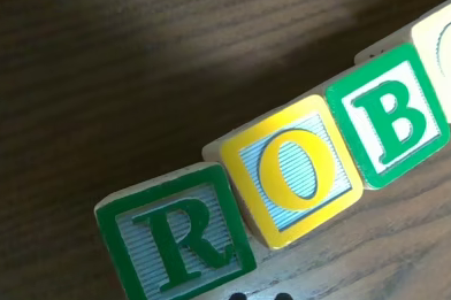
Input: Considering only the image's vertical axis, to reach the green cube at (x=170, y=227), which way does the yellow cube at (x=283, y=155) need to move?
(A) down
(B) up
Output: A
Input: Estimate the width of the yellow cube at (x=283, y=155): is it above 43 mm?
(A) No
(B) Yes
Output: A
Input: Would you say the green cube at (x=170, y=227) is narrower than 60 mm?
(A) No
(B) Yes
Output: B
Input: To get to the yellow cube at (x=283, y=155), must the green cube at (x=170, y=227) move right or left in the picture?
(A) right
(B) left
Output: A
